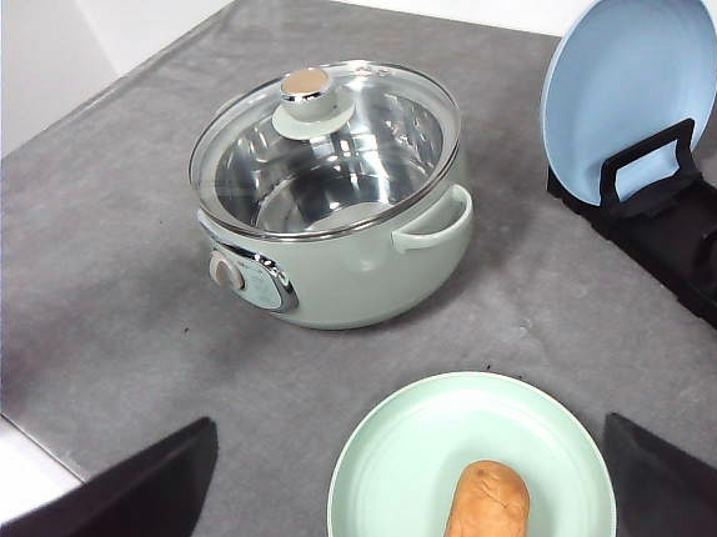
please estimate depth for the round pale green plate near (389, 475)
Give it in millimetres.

433 millimetres.

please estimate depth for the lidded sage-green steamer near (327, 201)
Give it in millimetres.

582 millimetres.

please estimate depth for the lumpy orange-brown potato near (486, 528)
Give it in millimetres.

358 millimetres.

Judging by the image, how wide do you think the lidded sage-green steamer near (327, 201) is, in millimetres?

214 millimetres.

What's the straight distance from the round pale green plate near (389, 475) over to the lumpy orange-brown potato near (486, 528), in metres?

0.099 metres.

